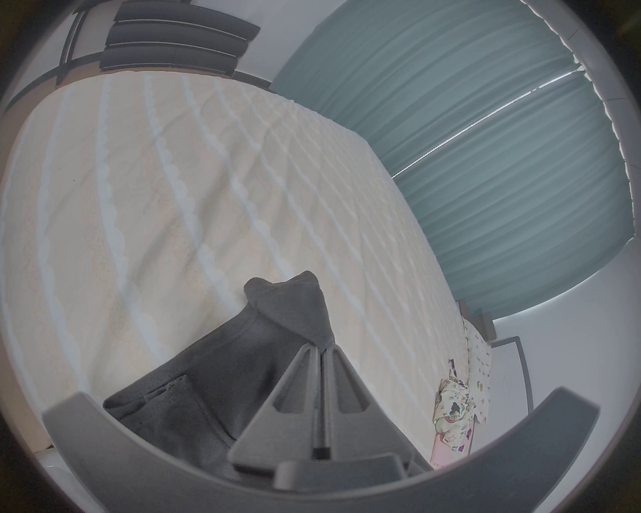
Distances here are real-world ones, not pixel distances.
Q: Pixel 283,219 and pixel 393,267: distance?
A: roughly 13.1 inches
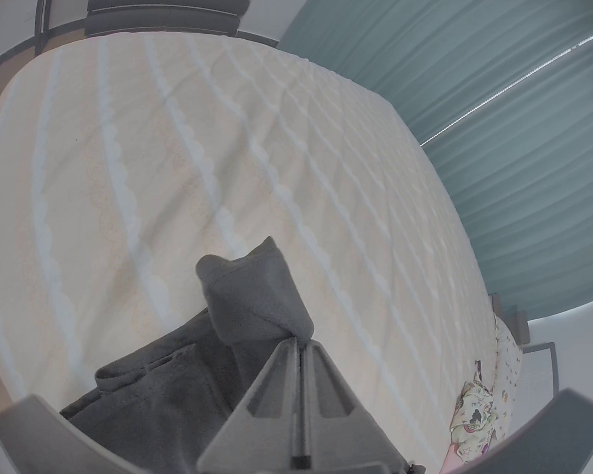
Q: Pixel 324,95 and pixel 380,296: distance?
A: roughly 18.6 inches
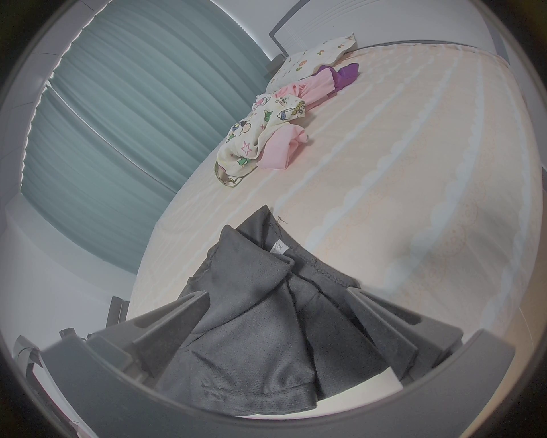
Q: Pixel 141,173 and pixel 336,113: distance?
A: roughly 71.5 inches
